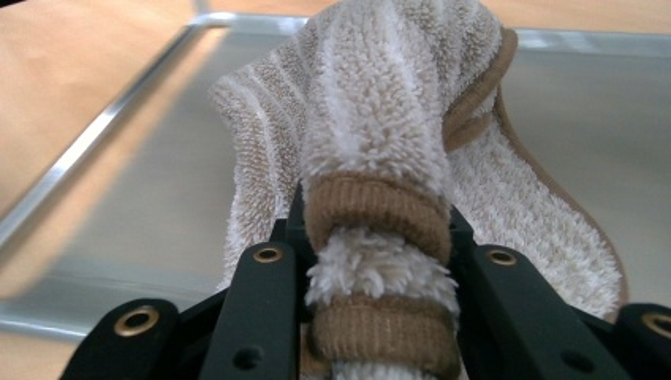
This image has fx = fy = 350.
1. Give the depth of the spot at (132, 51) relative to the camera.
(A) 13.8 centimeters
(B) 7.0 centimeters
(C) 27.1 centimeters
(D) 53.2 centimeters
(C) 27.1 centimeters
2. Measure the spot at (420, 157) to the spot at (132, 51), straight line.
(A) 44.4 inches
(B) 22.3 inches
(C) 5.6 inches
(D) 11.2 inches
(D) 11.2 inches
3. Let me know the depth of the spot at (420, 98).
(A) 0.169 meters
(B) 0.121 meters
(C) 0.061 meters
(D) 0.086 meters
(D) 0.086 meters
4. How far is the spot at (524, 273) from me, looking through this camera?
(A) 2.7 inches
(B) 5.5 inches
(A) 2.7 inches
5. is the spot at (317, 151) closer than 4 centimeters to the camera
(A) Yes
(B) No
(B) No
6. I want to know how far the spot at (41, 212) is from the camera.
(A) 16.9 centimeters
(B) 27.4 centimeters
(A) 16.9 centimeters
